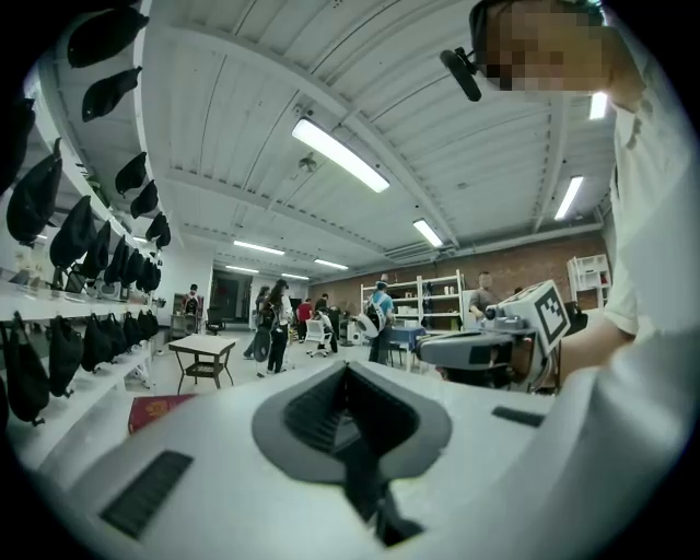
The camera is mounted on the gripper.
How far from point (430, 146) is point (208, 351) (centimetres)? Best guess: 326.0 cm.
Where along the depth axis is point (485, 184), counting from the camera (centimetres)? About 191.5 cm.
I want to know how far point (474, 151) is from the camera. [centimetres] Point (474, 151) sits about 143.6 cm away.
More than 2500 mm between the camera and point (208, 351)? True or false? false
